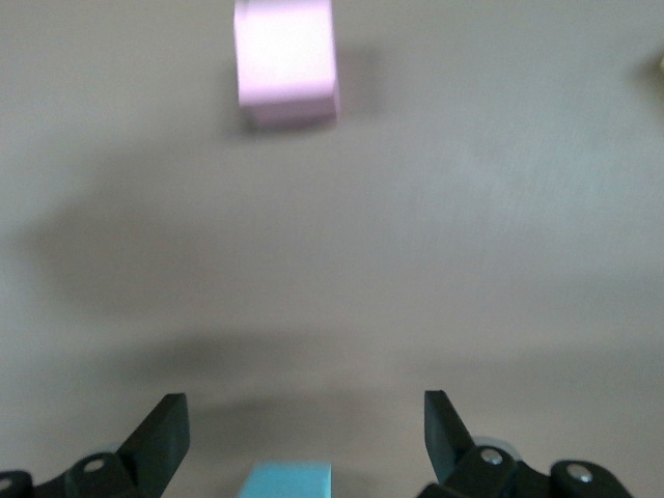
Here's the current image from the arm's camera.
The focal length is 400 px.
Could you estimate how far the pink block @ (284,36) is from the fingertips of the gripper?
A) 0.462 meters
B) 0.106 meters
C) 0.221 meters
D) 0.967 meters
C) 0.221 meters
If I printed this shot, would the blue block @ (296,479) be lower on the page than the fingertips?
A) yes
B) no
A) yes
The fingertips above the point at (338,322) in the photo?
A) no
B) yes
A) no
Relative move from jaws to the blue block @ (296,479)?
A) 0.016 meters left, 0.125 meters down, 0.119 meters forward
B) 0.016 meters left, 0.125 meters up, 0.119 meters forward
A) 0.016 meters left, 0.125 meters down, 0.119 meters forward
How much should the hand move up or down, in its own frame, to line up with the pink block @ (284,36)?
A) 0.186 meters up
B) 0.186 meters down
A) 0.186 meters up
